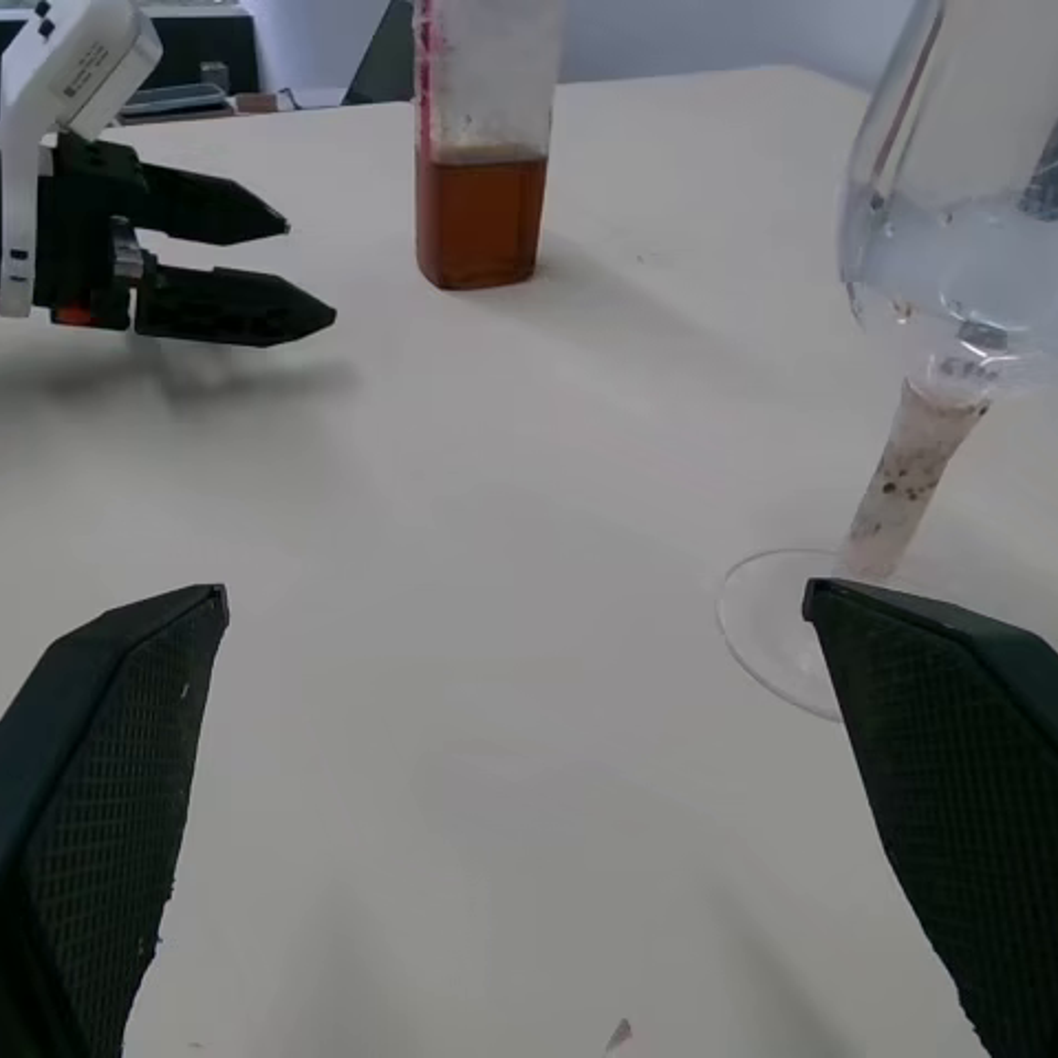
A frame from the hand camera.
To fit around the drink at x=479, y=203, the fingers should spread 0.06 m.
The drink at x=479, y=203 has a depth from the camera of 0.41 m.
